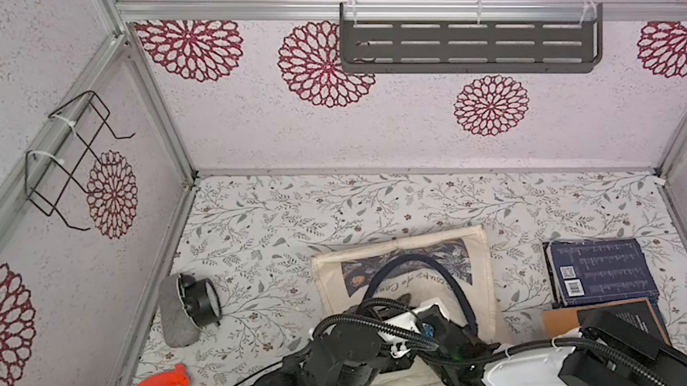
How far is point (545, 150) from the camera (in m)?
1.251
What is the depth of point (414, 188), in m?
1.213
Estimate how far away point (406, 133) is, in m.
1.202
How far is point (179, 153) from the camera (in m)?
1.199
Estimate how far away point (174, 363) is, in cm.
92.2
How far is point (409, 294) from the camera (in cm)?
73.8
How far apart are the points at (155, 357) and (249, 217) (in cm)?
35.7
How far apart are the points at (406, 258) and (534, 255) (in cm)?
38.8
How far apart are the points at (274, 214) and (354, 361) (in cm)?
69.7
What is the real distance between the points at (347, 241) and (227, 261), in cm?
25.8
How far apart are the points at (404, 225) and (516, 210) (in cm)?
26.2
